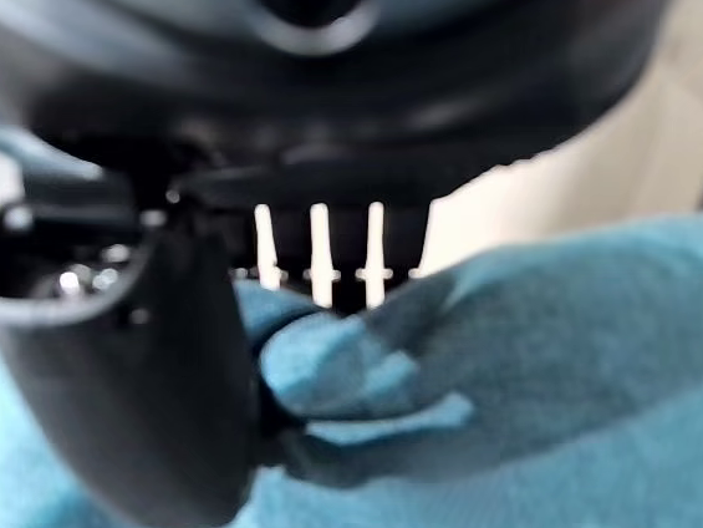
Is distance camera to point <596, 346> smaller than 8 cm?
No

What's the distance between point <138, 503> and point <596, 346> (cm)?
14.0 cm

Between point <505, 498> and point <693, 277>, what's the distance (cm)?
9.6 cm

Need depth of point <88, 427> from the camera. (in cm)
6.4 cm

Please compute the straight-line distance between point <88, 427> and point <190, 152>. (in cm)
5.1 cm

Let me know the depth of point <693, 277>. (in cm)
12.7 cm

